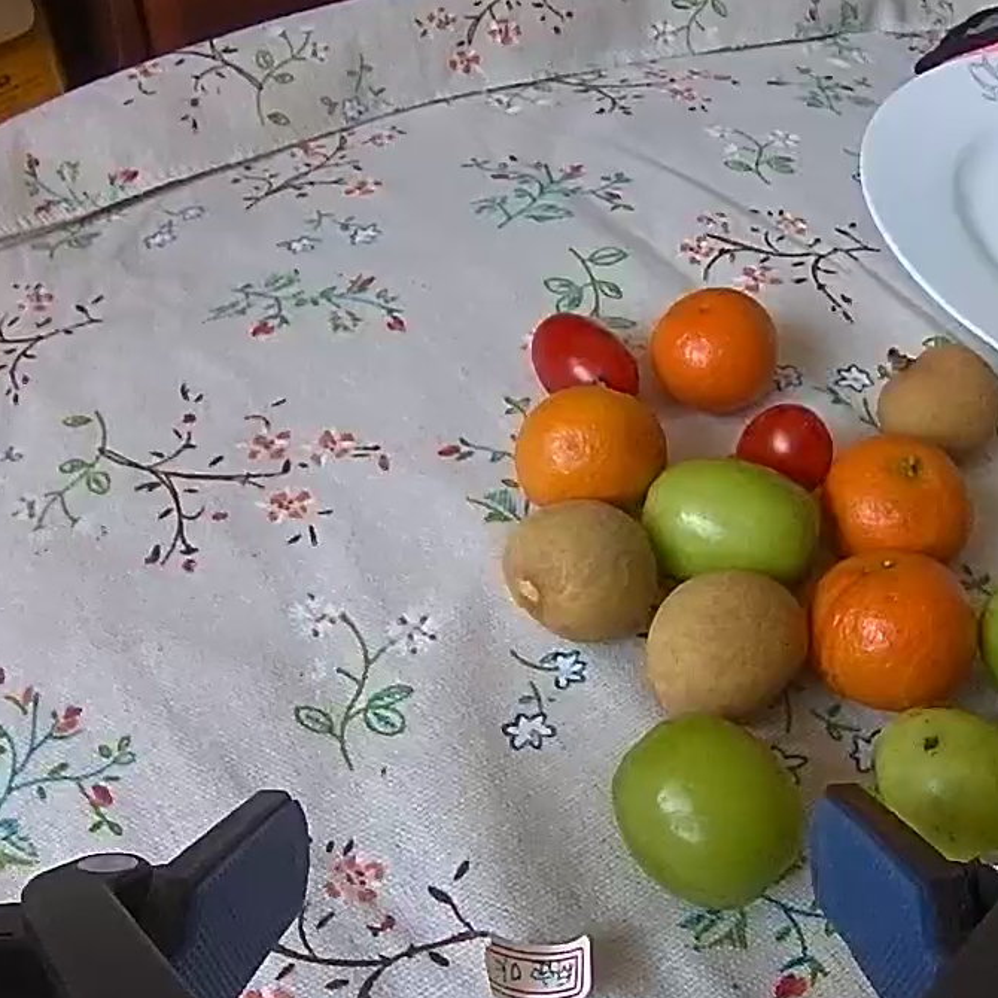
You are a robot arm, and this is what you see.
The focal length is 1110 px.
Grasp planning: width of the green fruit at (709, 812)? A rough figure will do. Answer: 32 millimeters.
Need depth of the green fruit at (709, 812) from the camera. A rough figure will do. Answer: 170 millimeters.
